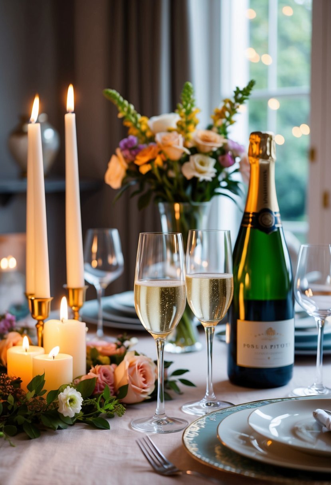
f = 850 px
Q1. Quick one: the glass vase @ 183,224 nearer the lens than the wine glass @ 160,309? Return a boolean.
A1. false

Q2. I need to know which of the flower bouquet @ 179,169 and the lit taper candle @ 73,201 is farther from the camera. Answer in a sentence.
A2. Out of the flower bouquet @ 179,169 and the lit taper candle @ 73,201, the one further from the camera is the flower bouquet.

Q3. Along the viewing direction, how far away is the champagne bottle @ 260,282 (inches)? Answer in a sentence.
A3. Along the camera's viewing axis, the champagne bottle @ 260,282 is 45.6 in out.

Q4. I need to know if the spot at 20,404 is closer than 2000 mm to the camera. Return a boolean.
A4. true

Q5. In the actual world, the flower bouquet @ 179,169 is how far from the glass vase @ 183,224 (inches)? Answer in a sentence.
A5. From the flower bouquet @ 179,169 to the glass vase @ 183,224 it is 3.3 in.

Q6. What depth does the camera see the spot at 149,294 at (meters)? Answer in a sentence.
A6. The camera sees the spot at 149,294 at a depth of 0.943 m.

